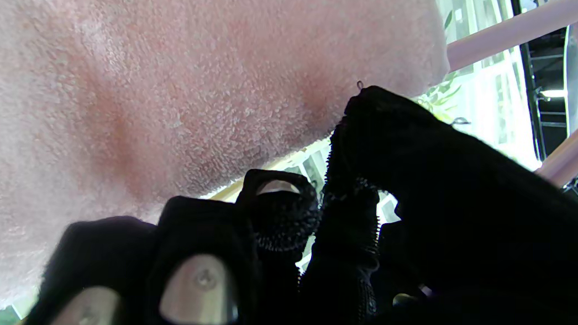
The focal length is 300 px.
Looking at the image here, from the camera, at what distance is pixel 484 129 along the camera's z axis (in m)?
0.830

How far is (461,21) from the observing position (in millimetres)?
722

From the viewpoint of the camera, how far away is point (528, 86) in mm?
841

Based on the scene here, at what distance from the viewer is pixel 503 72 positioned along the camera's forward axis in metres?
0.801

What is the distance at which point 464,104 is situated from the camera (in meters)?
0.790

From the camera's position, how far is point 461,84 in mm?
771

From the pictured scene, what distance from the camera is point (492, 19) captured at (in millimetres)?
752

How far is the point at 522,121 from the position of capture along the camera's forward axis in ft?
2.828

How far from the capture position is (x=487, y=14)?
74.3 centimetres
